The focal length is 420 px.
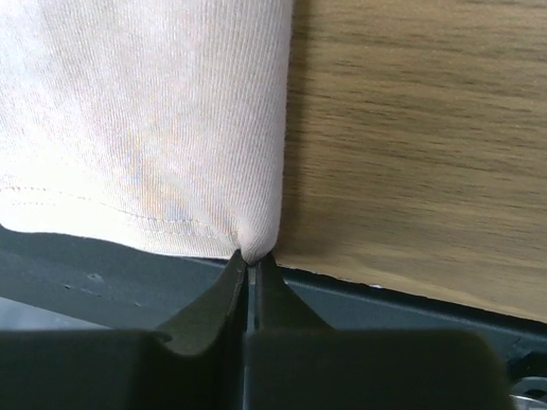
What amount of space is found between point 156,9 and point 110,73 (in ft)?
0.077

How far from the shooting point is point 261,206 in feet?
0.375

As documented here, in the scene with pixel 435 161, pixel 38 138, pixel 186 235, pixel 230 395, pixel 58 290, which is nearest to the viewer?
pixel 230 395

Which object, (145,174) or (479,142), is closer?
(479,142)

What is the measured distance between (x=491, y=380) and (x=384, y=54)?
0.203 feet

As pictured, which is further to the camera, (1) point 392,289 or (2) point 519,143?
(1) point 392,289

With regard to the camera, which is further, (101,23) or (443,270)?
(443,270)

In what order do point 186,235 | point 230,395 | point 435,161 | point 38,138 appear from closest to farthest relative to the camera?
point 230,395 < point 435,161 < point 38,138 < point 186,235

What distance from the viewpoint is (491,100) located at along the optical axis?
0.259 ft

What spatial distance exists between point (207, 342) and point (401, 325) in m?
0.117

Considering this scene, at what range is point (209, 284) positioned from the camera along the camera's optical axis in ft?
0.603

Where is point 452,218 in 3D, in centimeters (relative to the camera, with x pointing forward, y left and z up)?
(10.8, -4.6, -0.4)

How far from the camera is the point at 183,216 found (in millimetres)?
130

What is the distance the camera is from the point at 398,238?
4.77 inches

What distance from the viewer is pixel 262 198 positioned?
112 mm

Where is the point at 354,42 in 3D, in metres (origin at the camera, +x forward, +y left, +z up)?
(0.077, -0.015, 0.030)

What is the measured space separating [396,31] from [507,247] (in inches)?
2.75

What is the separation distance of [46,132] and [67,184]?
0.074ft

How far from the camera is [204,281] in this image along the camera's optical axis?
0.182 m

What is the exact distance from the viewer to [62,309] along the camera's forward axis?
28.3 cm

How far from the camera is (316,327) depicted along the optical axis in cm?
8.0

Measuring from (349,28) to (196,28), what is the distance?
0.028m

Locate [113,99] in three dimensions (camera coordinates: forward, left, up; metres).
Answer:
(0.099, 0.038, 0.026)
